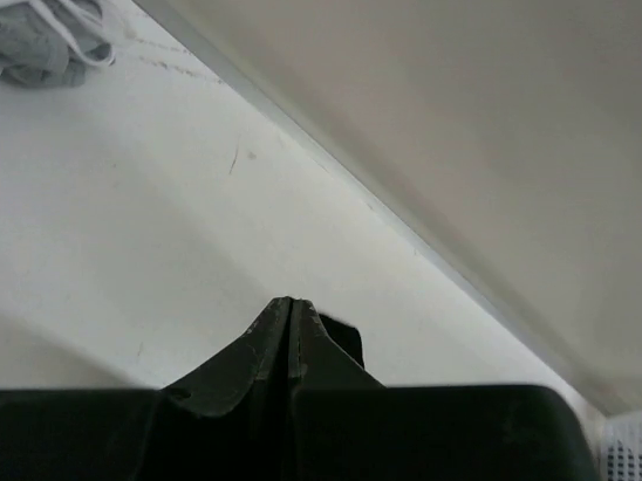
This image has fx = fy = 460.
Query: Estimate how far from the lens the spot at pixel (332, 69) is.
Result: Close to 16.1 inches.
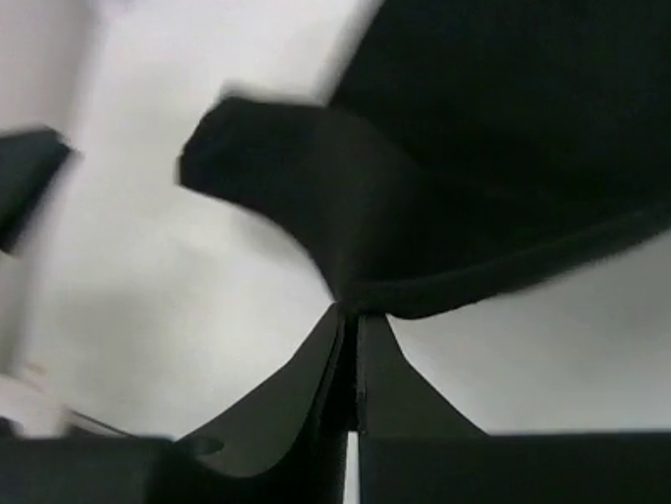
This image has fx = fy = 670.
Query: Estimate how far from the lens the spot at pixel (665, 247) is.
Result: Close to 12.5 inches.
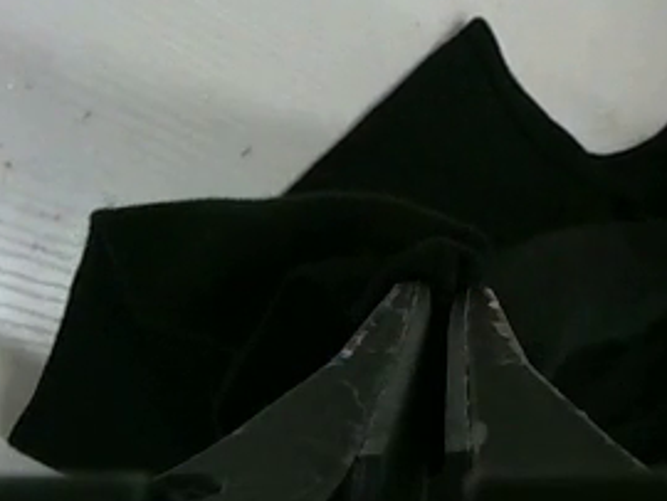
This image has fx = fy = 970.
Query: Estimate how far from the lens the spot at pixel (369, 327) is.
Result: Close to 4.8 inches.
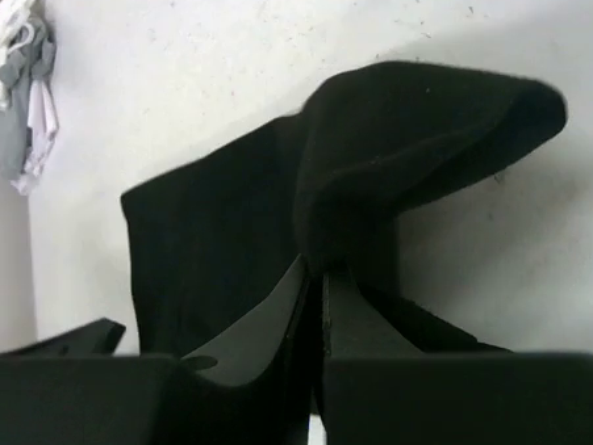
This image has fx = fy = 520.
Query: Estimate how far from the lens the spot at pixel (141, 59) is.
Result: Close to 19.3 inches.
